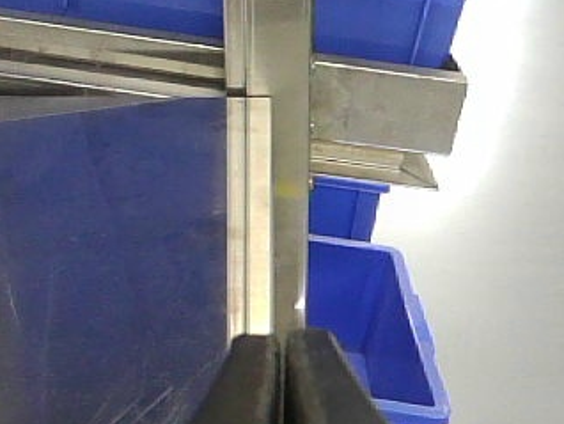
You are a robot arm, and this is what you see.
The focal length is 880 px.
- What's the spatial distance between the surface at 101,311 and the surface at 279,236, in inches?
- 12.0 in
- What's the z-distance of the surface at 176,71 from the camera, in inches?
- 26.9 in
- How much distance separates the camera from the surface at 27,2, in inches?
- 28.1 in
